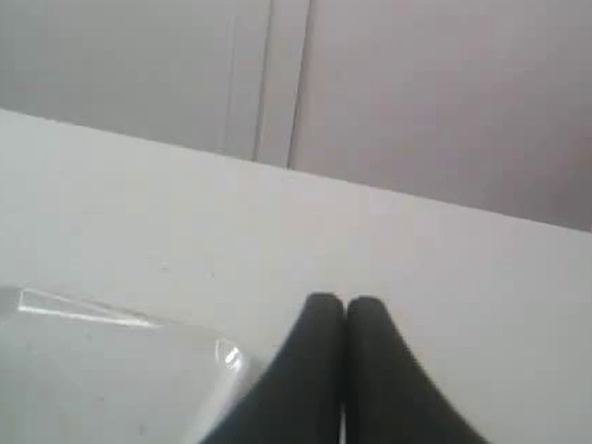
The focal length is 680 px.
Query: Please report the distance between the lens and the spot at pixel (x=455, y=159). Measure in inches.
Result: Around 31.1in.
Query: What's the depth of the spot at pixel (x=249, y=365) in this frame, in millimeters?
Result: Around 417mm.
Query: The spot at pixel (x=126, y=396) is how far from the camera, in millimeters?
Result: Around 398mm.
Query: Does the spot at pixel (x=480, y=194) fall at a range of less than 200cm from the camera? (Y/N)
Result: Y.
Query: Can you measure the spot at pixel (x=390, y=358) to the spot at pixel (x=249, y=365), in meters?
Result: Around 0.334m.
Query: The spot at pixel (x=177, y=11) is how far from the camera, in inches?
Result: Around 32.7in.
